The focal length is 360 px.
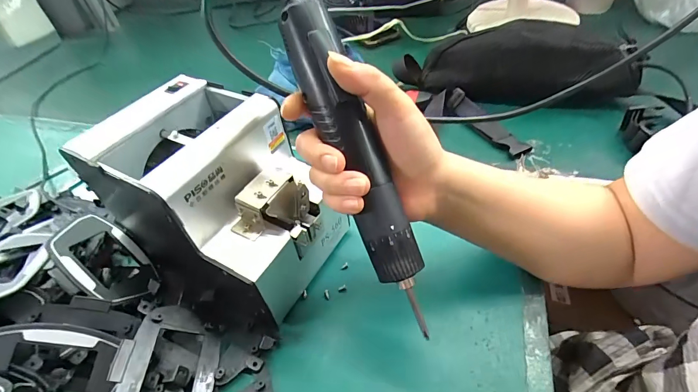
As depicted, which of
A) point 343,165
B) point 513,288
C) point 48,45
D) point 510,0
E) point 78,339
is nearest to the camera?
point 343,165

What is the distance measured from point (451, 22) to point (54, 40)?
89.3 cm

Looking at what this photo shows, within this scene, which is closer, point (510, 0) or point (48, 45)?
point (510, 0)

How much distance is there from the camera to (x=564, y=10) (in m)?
0.690

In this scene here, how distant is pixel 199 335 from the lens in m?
0.294

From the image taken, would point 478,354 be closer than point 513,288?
Yes

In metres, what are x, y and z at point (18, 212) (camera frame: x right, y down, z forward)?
(-0.380, 0.019, 0.410)

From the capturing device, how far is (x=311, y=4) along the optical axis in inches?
9.20

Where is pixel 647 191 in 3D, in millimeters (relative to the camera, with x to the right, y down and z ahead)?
(230, -3, 275)

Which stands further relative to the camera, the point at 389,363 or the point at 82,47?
the point at 82,47

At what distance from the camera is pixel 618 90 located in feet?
1.562

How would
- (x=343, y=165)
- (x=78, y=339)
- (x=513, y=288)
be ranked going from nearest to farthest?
1. (x=343, y=165)
2. (x=78, y=339)
3. (x=513, y=288)

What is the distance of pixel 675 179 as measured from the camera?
25.5 cm

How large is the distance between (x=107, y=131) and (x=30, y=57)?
0.723m

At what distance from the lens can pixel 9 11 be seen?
0.735 m

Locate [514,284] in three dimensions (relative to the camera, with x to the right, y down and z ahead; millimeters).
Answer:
(148, 79, 319)

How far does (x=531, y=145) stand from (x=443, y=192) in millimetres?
248

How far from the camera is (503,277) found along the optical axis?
1.062 feet

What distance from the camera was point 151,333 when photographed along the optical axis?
0.274m

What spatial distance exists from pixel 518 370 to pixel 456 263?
0.097 meters

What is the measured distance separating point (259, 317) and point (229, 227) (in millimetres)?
85

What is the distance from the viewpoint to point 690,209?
25.0 cm

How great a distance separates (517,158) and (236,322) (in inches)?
14.09
